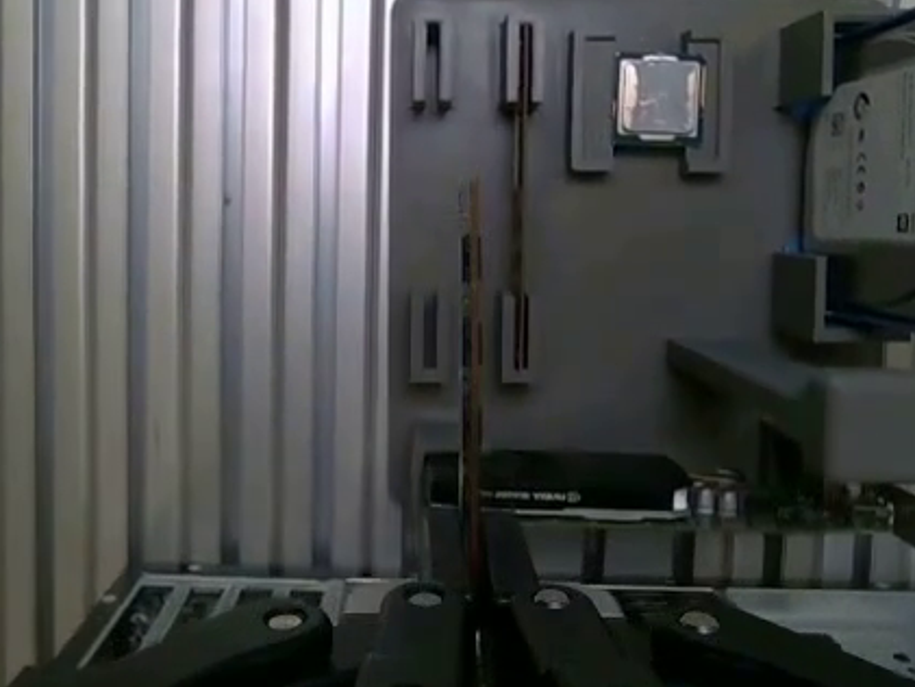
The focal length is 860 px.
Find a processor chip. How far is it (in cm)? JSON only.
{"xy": [659, 85], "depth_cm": 34.0}
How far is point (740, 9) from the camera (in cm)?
35.0
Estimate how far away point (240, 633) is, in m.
0.099
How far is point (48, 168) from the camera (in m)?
0.355
